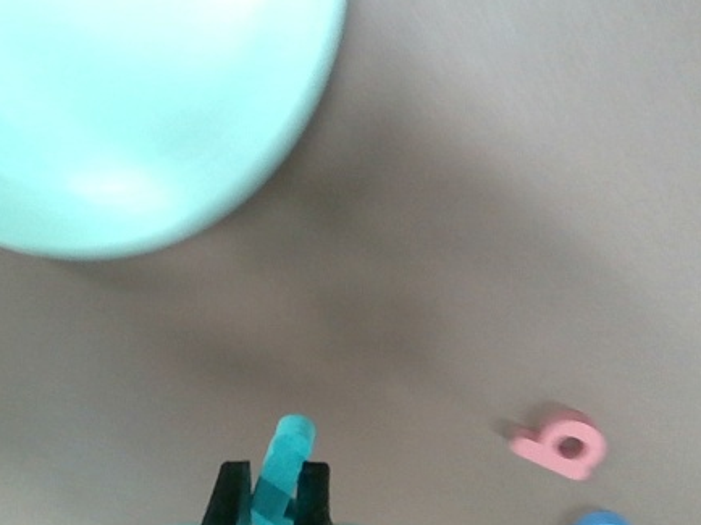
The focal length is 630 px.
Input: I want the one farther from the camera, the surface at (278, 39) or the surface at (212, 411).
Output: The surface at (212, 411)
